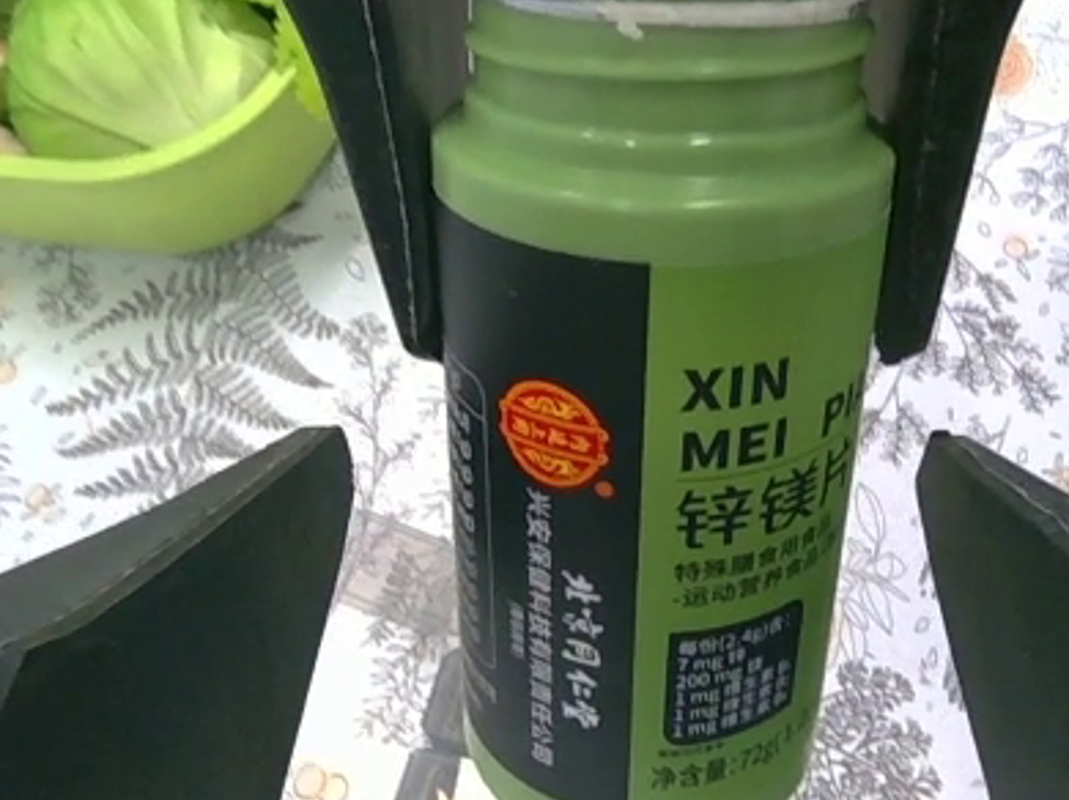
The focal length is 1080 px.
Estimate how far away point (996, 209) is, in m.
0.417
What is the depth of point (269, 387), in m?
0.385
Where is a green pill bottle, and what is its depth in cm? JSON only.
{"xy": [661, 168], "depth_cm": 9.5}
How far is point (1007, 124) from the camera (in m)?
0.439
